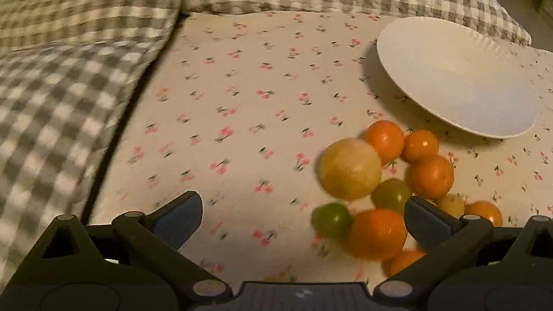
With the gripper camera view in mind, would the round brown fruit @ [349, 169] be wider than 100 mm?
No.
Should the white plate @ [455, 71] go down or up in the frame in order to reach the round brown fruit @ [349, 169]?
down
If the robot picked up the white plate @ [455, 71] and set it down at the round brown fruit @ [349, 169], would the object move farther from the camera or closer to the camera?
closer
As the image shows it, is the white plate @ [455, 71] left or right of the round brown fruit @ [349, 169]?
right
